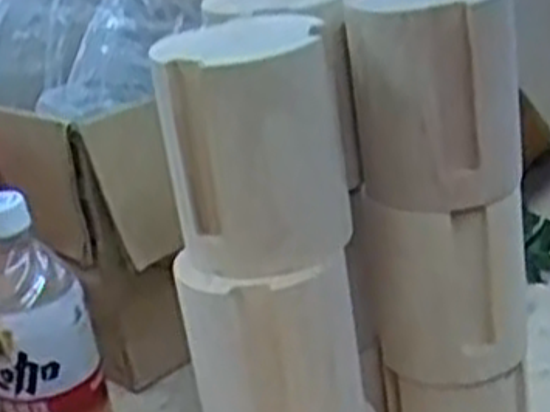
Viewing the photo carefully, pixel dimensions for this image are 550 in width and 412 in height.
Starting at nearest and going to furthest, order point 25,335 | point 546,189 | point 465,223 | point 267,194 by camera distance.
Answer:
point 267,194, point 465,223, point 25,335, point 546,189

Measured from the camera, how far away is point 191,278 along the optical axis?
0.49 m

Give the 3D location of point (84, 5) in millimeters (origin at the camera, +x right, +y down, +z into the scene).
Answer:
(-152, -160, 883)

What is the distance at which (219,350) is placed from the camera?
498mm

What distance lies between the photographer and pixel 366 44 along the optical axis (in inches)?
19.74

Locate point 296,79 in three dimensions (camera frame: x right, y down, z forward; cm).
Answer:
(0.9, -5.2, 45.0)

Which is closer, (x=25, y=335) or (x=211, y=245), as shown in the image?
(x=211, y=245)

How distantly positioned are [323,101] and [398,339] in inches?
6.23

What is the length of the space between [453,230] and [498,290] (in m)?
0.05

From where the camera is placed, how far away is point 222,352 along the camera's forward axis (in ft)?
1.63

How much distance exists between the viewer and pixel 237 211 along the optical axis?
482 millimetres

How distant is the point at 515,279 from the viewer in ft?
1.82

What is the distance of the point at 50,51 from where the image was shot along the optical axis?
0.88m

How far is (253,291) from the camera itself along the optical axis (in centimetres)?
48.1

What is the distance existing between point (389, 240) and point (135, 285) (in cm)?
25.0

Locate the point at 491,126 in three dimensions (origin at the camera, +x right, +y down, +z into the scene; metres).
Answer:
(0.102, -0.037, 0.508)

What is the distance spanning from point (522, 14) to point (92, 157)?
1.603 ft

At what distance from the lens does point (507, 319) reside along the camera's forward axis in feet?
1.82

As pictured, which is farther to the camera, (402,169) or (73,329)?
(73,329)

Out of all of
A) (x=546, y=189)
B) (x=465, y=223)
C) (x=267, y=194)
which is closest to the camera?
(x=267, y=194)

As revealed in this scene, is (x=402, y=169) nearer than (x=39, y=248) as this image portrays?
Yes

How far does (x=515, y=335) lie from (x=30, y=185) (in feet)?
1.21

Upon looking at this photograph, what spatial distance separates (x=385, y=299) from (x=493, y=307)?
0.189 ft
